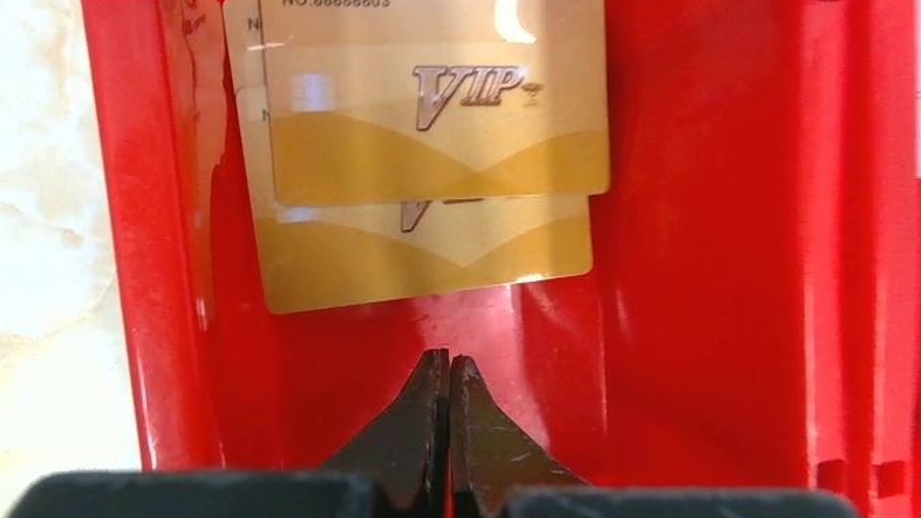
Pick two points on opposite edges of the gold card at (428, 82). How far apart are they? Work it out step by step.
True size ≈ 8.3 cm
Edges: (270, 88), (605, 76)
Size in pixels = √((605 − 270)² + (88 − 76)²) = 335 px
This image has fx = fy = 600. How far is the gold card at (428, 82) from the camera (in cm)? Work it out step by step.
Distance from the camera = focal length × true size ÷ size in pixels = 600 × 8.3 ÷ 335 = 14.9 cm
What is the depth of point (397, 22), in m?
0.139
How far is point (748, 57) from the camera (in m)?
0.112
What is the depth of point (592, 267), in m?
0.177
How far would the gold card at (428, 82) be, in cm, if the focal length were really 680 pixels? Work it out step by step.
Distance from the camera = focal length × true size ÷ size in pixels = 680 × 8.3 ÷ 335 = 16.8 cm
